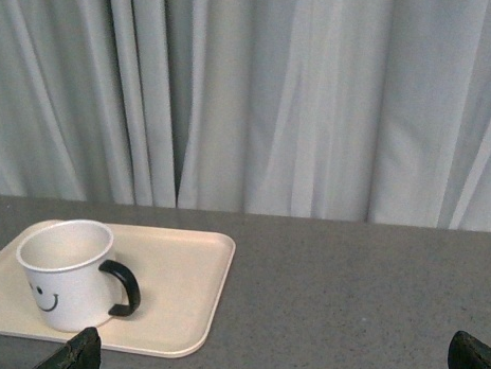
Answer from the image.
Only counting the approach direction, the mug is forward of the fingertip plane by 25.8 centimetres.
For alignment with the mug, the direction of travel is left.
